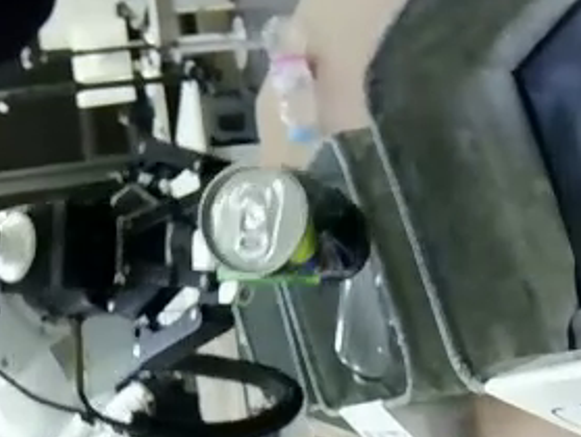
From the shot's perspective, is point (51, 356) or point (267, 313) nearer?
point (51, 356)

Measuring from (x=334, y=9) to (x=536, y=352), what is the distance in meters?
0.539

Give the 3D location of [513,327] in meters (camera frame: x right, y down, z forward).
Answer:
(0.149, 0.069, 0.485)

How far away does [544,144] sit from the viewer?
0.481 m

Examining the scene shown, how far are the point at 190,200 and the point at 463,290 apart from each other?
0.190 meters

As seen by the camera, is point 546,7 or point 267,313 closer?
point 546,7

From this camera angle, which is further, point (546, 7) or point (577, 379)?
point (546, 7)

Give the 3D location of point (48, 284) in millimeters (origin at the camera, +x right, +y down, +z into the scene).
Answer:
(-137, 36, 415)

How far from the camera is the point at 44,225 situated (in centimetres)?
41.4

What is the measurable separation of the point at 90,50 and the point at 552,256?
5360 millimetres

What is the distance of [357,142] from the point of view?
593mm

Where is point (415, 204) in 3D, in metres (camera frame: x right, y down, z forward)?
(0.082, -0.010, 0.494)

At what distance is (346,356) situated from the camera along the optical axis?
73.8 centimetres

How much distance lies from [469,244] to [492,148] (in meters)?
0.066

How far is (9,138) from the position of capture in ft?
18.985

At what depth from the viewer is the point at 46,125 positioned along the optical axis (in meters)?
5.806

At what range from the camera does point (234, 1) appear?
5.533 metres

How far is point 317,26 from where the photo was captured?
0.959 m

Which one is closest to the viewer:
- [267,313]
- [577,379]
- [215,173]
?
[577,379]

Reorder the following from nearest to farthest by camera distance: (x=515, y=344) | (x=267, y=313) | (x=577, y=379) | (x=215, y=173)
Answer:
(x=577, y=379)
(x=215, y=173)
(x=515, y=344)
(x=267, y=313)

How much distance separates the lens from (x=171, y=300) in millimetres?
415

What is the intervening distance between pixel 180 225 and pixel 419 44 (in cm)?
19.0

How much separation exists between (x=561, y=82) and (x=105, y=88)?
17.894 feet
